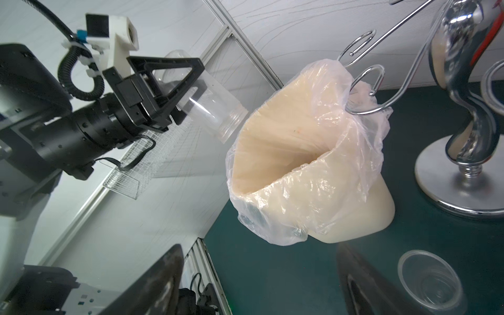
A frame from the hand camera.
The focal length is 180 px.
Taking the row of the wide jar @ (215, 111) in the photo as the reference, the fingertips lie below it.
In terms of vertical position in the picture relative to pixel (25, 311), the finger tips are further up.
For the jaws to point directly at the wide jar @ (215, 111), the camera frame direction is up.
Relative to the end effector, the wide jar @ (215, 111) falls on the left.
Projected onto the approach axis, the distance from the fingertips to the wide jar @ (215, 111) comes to 19 centimeters.
